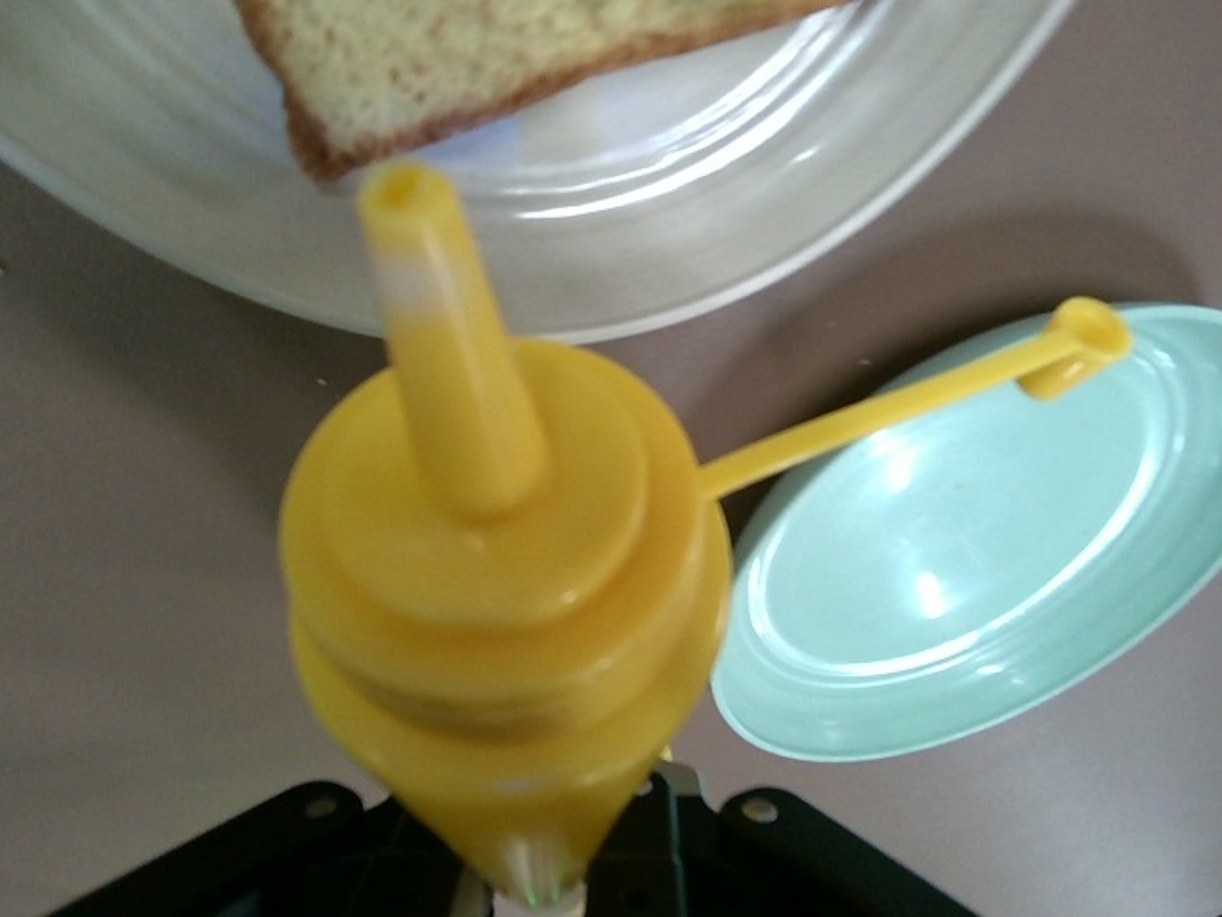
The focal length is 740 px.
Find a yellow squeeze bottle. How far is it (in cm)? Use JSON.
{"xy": [506, 543], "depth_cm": 10.2}
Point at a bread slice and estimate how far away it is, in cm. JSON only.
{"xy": [384, 77], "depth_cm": 11.5}
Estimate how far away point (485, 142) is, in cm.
14.0
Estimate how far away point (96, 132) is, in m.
0.110
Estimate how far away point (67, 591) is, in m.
0.183
